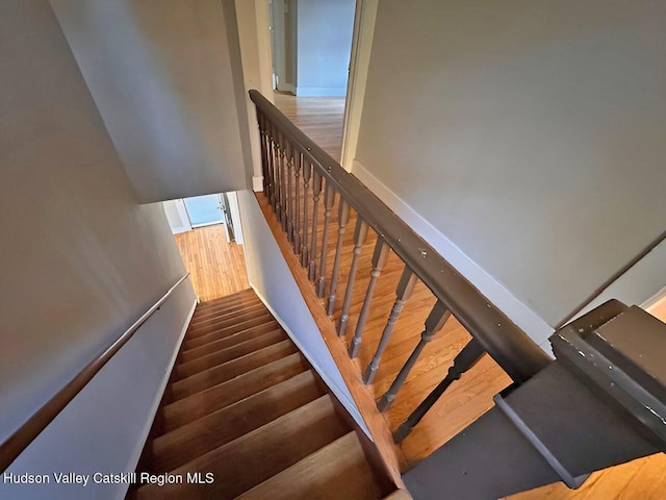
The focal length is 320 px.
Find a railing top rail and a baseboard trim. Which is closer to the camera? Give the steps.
Railing top rail: at (420, 258), depth ≈ 105.2 cm
Baseboard trim: at (460, 263), depth ≈ 231.2 cm
Compare the depths: 105.2 < 231.2
Closer to the camera: railing top rail
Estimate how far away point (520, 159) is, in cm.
181.9
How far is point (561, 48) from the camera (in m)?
1.567
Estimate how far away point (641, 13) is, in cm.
136.8
